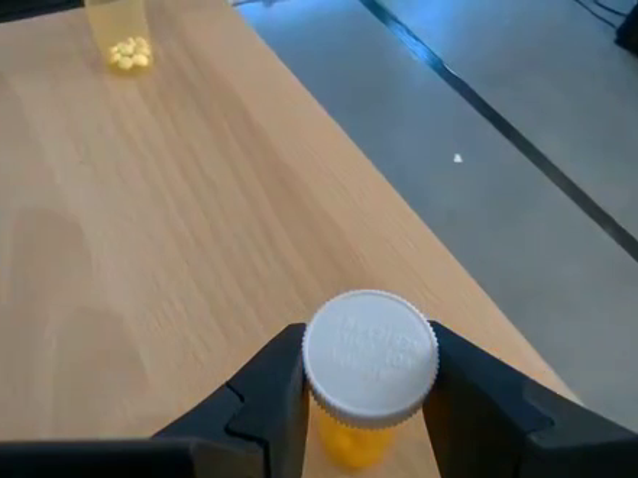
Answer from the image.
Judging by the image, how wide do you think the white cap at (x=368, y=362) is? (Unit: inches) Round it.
Approx. 1 inch
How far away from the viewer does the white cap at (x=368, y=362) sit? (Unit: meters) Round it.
Approx. 0.09 meters
